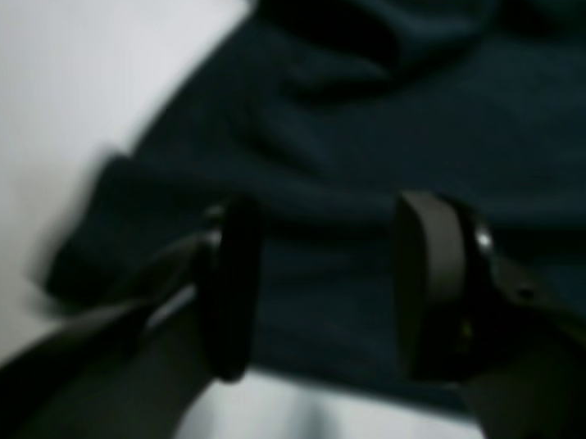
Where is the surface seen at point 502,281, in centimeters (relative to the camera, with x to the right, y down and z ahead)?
(4.0, 1.2, 8.0)

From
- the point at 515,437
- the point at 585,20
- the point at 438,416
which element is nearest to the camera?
the point at 515,437

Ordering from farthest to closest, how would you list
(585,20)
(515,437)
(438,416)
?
1. (585,20)
2. (438,416)
3. (515,437)

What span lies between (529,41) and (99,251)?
0.211 meters

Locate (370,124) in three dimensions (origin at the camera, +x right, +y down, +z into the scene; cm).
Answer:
(3.5, -4.2, 19.7)

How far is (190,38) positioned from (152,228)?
9.1cm

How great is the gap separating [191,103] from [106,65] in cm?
4.3

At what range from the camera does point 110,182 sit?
190 millimetres

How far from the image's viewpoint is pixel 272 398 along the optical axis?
0.159 meters

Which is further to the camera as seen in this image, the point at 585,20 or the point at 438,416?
the point at 585,20

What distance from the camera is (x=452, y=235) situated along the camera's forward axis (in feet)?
0.292

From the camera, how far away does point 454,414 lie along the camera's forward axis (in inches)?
6.10

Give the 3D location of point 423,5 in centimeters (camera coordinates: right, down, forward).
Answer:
(6.2, -10.1, 21.3)

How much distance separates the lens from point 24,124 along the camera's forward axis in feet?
0.657

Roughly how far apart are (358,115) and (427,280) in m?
0.125

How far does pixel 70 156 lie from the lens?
195 mm

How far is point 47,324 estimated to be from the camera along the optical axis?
0.554ft

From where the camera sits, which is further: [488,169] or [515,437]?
[488,169]

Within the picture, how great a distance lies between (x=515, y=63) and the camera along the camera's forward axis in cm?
20.2

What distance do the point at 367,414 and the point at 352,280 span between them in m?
0.050

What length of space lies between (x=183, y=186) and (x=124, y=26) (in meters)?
0.086

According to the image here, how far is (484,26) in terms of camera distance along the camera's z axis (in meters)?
0.208

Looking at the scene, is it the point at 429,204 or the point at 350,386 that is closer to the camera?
the point at 429,204
